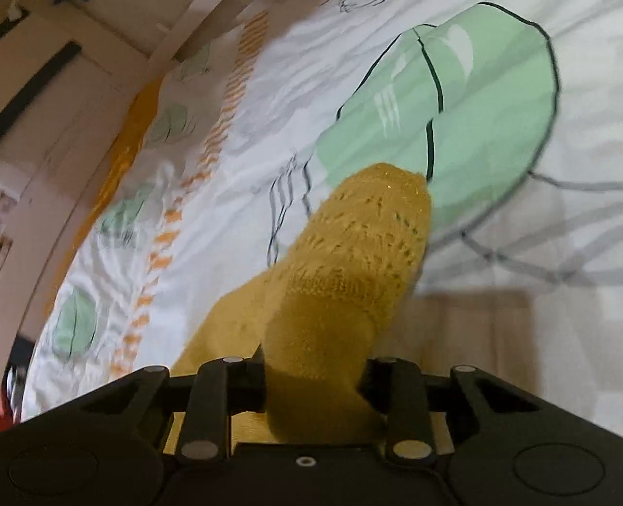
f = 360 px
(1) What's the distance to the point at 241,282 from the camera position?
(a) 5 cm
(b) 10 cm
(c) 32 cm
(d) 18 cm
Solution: (c) 32 cm
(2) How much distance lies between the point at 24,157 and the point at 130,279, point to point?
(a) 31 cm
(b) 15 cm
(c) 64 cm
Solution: (c) 64 cm
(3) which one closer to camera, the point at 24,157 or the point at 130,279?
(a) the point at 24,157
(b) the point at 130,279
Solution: (b) the point at 130,279
